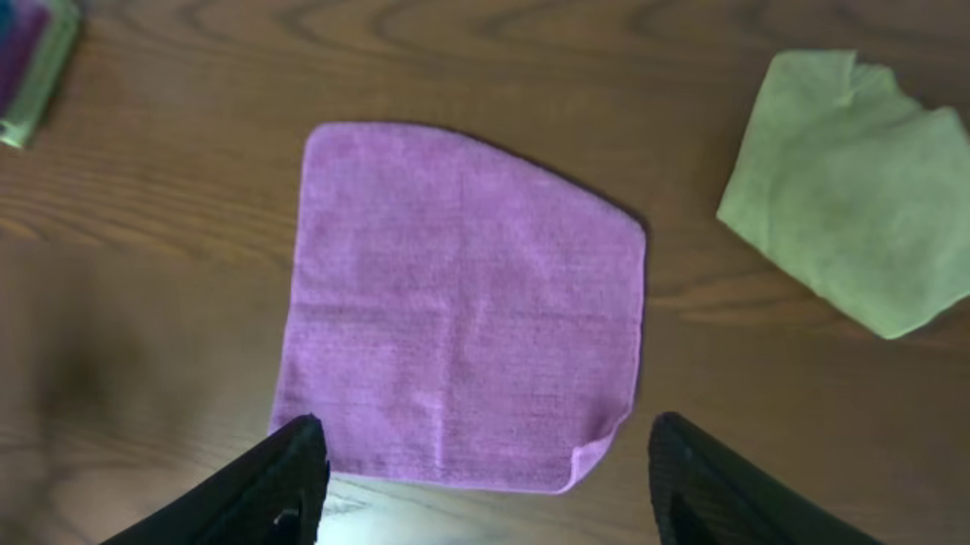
gripper advance to level with the purple cloth at pixel x=463, y=341: 0.266 meters.
L/R of the purple cloth at pixel x=463, y=341 w.r.t. gripper: Left.
